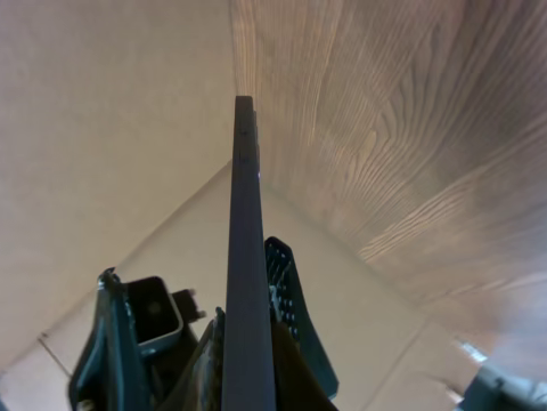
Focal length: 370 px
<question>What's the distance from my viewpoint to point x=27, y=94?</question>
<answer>Approximately 35.0 cm.</answer>
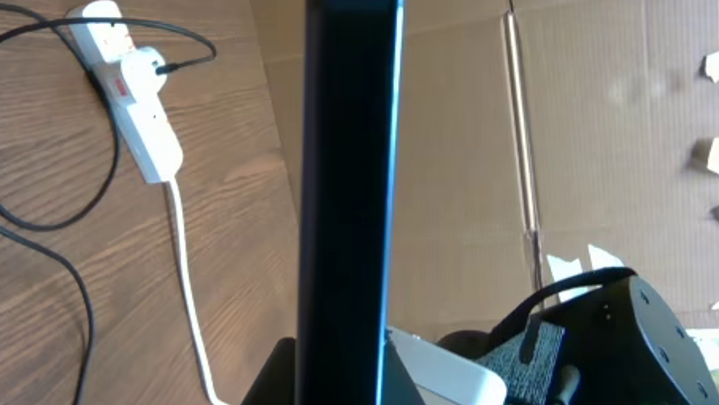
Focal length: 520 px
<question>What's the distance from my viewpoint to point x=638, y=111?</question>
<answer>Approximately 87.7 cm.</answer>
